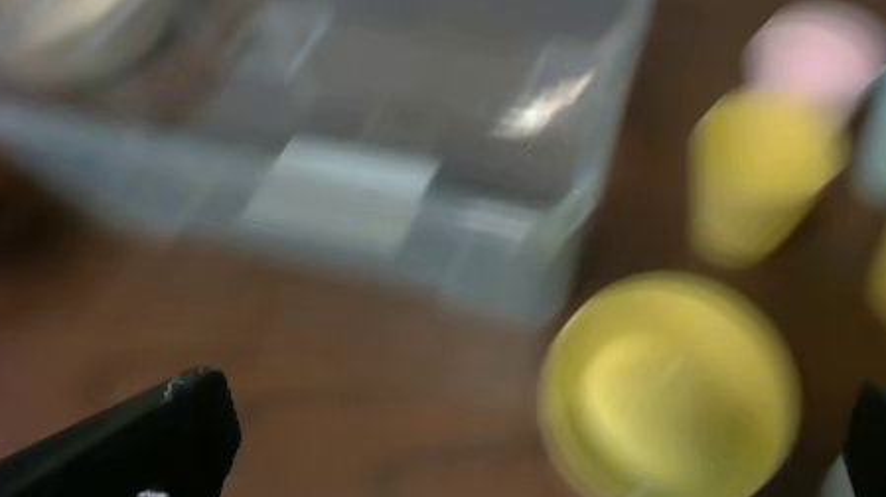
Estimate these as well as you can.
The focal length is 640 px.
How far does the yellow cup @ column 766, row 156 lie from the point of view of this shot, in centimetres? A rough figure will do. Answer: 39 centimetres
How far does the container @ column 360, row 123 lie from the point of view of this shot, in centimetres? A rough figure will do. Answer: 49 centimetres
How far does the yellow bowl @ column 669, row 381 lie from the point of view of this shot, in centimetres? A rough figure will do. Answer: 36 centimetres
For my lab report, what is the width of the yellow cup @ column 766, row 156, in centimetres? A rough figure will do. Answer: 8 centimetres
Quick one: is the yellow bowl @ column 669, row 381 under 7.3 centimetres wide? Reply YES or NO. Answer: NO
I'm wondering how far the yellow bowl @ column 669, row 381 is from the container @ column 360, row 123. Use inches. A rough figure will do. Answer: 12 inches
